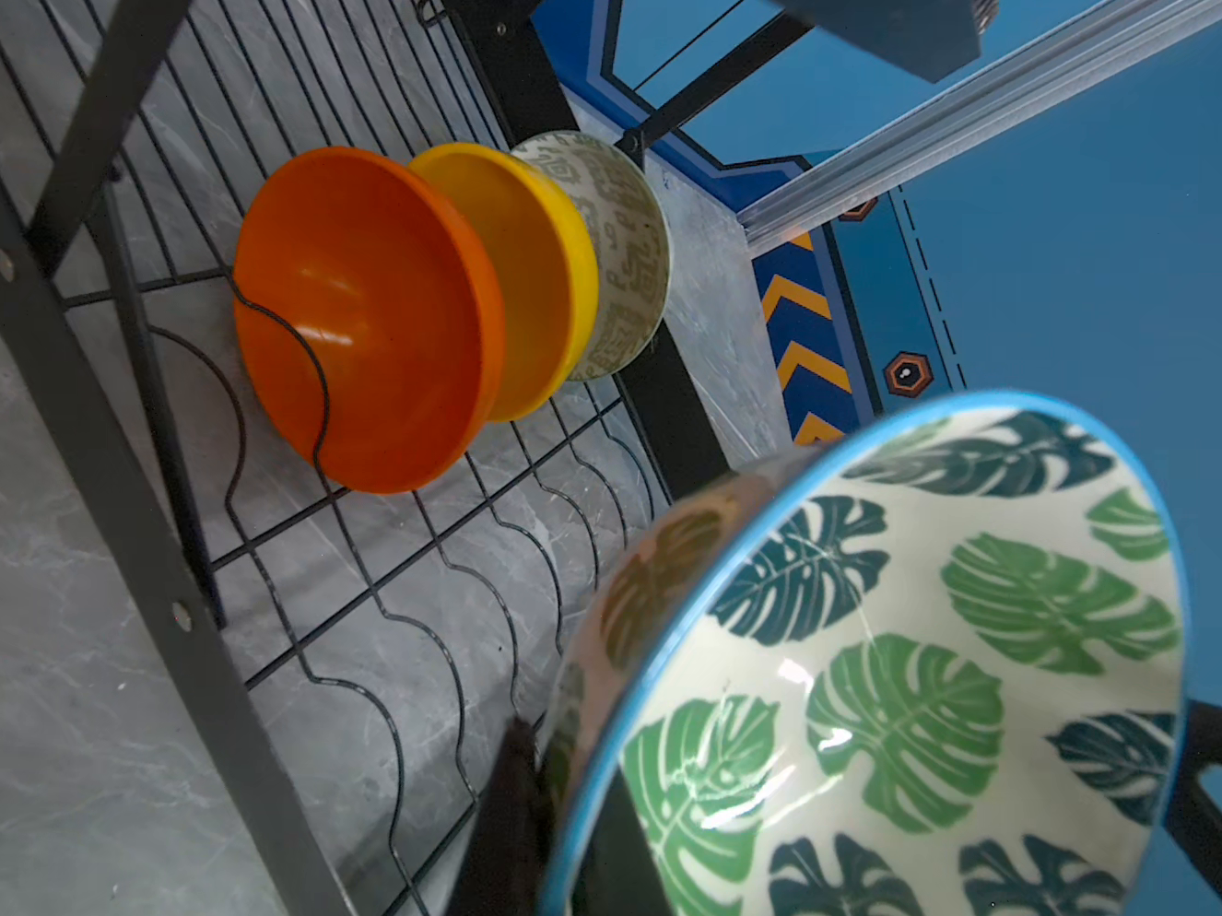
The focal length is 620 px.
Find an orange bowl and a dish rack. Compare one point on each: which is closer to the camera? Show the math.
Orange bowl: at (360, 257), depth ≈ 22.9 cm
Dish rack: at (127, 30), depth ≈ 10.3 cm
Comparison: 10.3 < 22.9
Answer: dish rack
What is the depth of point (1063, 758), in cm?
12.5
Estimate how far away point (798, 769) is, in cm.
13.5
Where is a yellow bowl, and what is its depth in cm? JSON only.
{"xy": [520, 211], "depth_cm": 23.6}
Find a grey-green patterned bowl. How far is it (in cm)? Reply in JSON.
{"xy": [870, 675], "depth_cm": 13.5}
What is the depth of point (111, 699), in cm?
19.3
